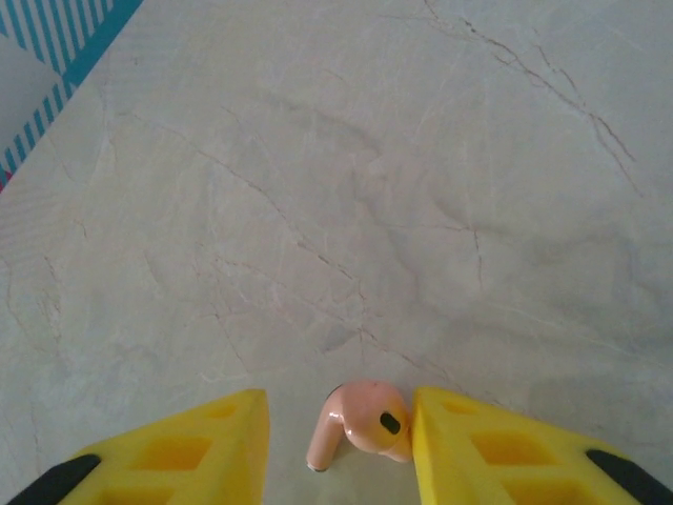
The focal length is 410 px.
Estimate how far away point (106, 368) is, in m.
0.155
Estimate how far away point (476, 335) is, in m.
0.099
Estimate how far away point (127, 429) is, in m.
0.140
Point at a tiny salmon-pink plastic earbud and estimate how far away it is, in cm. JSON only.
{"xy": [368, 410], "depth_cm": 8.8}
